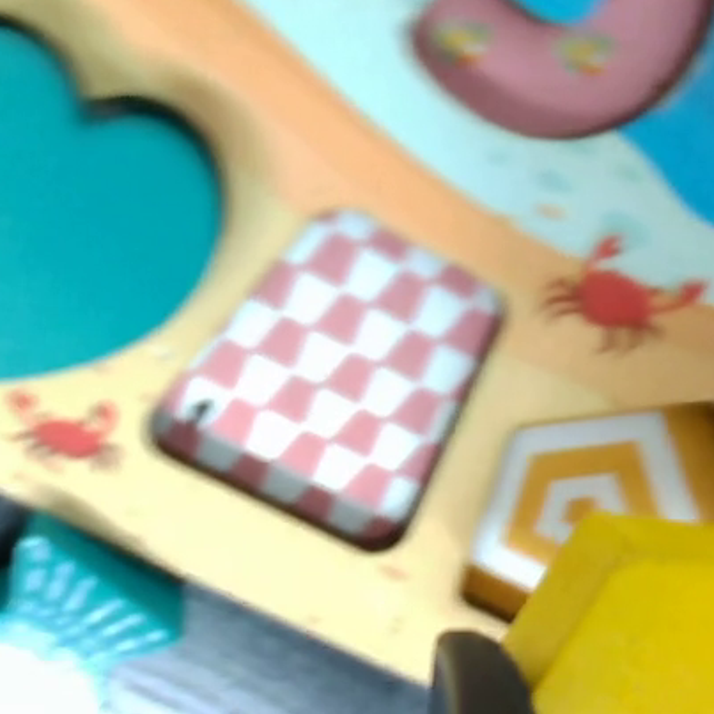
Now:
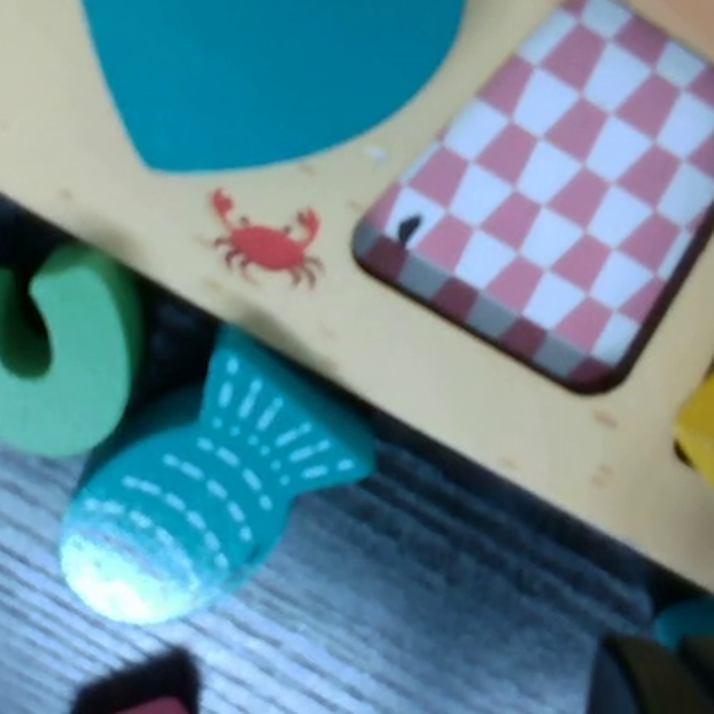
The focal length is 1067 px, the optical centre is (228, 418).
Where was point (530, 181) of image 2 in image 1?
[306, 365]
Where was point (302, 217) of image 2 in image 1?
[98, 409]
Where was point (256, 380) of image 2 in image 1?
[65, 563]
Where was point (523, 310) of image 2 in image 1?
[312, 477]
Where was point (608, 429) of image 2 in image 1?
[398, 582]
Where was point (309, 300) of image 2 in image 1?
[112, 482]
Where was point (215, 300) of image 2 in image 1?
[22, 489]
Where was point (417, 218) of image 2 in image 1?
[206, 402]
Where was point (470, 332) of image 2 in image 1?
[265, 500]
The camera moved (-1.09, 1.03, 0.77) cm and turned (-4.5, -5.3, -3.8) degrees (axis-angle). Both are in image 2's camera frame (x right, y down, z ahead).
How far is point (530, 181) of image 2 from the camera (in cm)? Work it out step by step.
Same point in image 1: (306, 365)
Lens distortion: small
Without the rotation = (306, 365) rotated by (4.5, 5.3, 3.8) degrees = (413, 288)
Parallax in x = 413 - 530 = -117 px
Pixels from centre = 413 - 228 = 185 px
Depth = (focal length · move right - pixels from centre · move ahead) / parallax = (1067 · (-1.09) - 185 · 0.77) / (-117) = (-1163.03 - 142.45) / (-117) = -1305.48 / (-117) = 11.2 cm
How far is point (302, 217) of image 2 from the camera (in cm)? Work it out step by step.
Same point in image 1: (98, 409)
Lens distortion: small
Without the rotation = (98, 409) rotated by (4.5, 5.3, 3.8) degrees = (201, 320)
Parallax in y = 320 - 217 = 103 px
Pixels from centre = 320 - 418 = -98 px
Depth = (focal length · move down - pixels from centre · move ahead) / parallax = (1067 · 1.03 - (-98) · 0.77) / 103 = (1099.01 - (-75.46)) / 103 = 1174.47 / 103 = 11.4 cm
